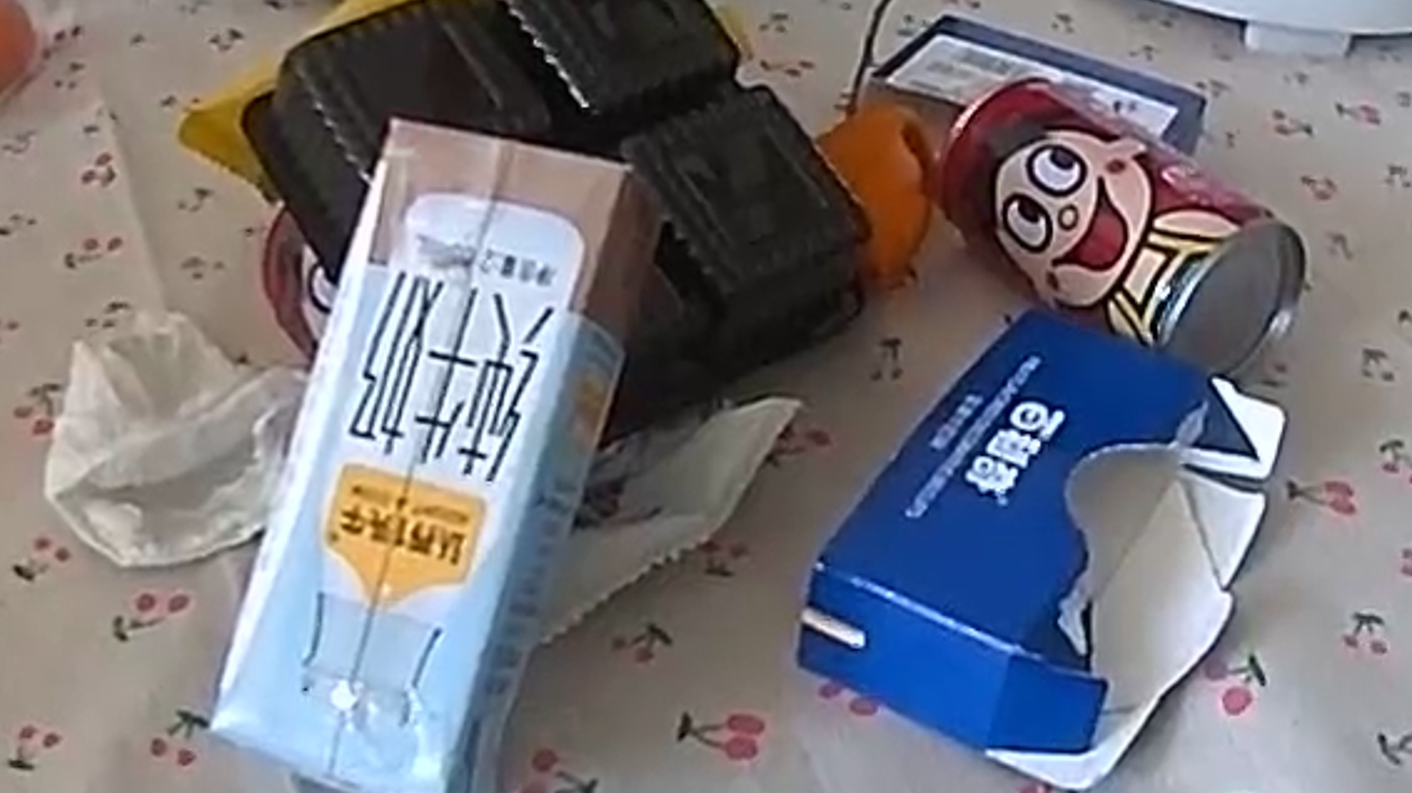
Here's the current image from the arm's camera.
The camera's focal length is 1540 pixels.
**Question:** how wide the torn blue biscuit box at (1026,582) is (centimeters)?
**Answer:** Around 7.9 centimeters across.

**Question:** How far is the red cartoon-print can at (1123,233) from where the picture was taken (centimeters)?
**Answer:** About 34.0 centimeters.

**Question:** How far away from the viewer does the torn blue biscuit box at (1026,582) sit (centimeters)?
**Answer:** Estimated at 29.3 centimeters.

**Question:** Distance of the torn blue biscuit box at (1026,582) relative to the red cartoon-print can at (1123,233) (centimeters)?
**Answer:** Estimated: 9.8 centimeters.

